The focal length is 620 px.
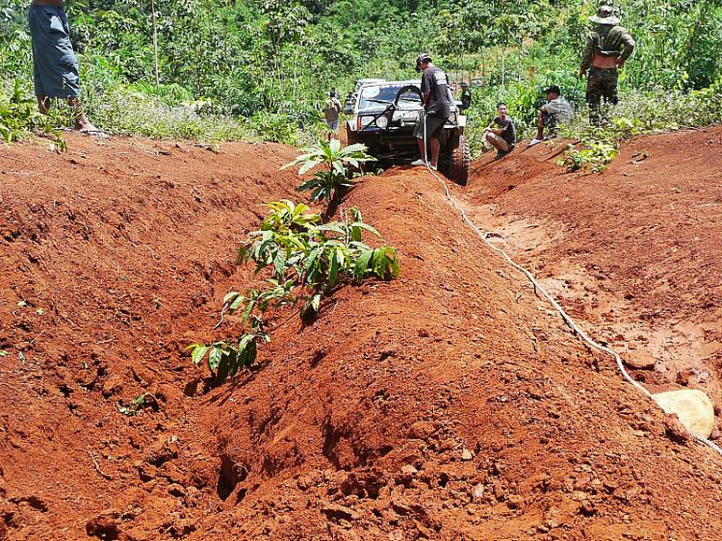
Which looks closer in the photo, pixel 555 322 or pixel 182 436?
pixel 182 436

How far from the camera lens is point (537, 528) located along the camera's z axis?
6.24ft

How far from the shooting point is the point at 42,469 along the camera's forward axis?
8.99 ft

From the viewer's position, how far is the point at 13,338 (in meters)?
3.30

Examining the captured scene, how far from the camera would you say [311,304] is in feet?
12.1

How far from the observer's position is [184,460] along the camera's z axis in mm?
3016

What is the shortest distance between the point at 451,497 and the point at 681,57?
13.0 m

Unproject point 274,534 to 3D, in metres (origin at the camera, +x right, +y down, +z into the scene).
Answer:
(-0.29, 0.89, 2.09)

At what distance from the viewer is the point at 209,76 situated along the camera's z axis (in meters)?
19.5

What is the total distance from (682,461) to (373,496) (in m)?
1.13

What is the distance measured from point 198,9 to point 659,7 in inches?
598

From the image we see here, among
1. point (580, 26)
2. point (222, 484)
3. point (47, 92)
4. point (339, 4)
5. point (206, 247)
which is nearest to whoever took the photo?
point (222, 484)

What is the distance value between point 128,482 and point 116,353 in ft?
3.45

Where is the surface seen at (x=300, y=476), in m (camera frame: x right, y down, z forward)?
(-0.24, 0.82, 2.46)

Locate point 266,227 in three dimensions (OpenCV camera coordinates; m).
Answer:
(-0.68, -0.31, 4.44)

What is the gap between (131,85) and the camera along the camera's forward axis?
12.1 meters

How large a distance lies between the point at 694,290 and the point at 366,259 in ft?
7.64

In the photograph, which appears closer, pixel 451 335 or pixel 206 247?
pixel 451 335

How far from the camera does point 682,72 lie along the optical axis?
11.8m

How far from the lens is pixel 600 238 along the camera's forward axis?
5.62 meters

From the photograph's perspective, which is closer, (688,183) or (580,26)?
(688,183)

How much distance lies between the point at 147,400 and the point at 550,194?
5599 millimetres

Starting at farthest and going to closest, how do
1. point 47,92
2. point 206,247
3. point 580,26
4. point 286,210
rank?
point 580,26 > point 47,92 > point 206,247 > point 286,210
